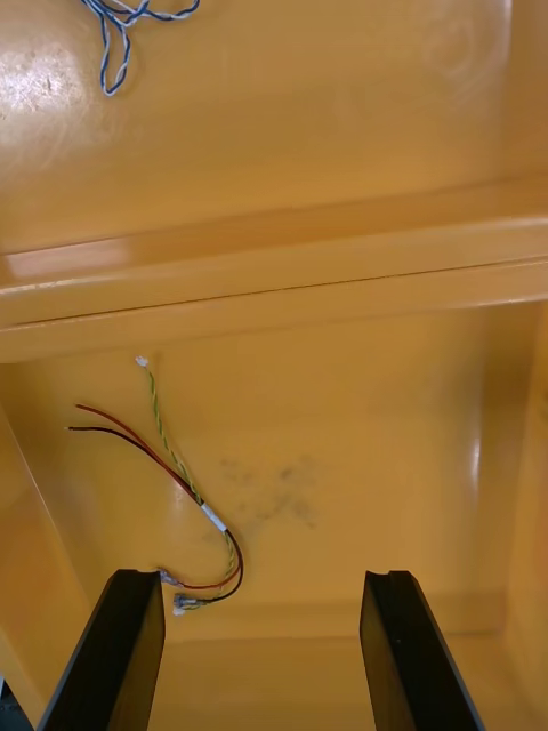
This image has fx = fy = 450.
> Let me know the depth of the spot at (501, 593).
12.1 in.
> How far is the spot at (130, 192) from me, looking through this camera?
8.2 in.
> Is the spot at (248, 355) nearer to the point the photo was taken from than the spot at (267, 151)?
Nope.
